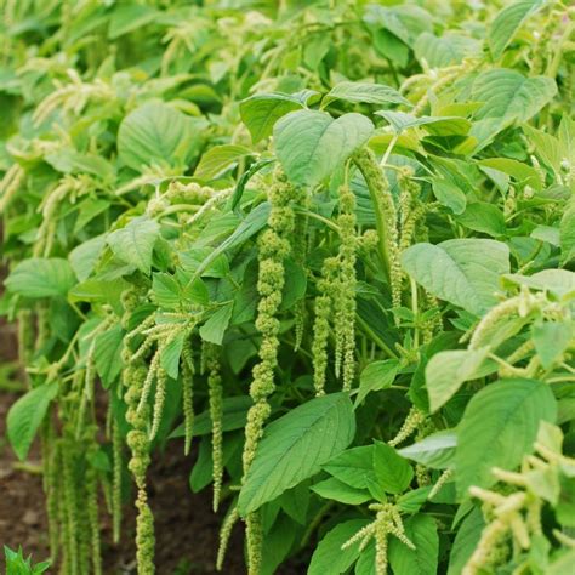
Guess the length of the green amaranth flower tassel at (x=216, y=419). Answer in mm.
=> The longest side of the green amaranth flower tassel at (x=216, y=419) is approximately 188 mm.
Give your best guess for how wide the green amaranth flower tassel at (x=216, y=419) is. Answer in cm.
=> The real width of the green amaranth flower tassel at (x=216, y=419) is roughly 1.1 cm.
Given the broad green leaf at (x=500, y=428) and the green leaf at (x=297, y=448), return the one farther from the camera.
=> In terms of distance to the camera, between the broad green leaf at (x=500, y=428) and the green leaf at (x=297, y=448) the larger belongs to the green leaf.
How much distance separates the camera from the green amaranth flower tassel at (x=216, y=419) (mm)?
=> The green amaranth flower tassel at (x=216, y=419) sits 1824 mm from the camera.
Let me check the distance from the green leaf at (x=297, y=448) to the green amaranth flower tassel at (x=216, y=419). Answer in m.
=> From the green leaf at (x=297, y=448) to the green amaranth flower tassel at (x=216, y=419) it is 0.133 m.
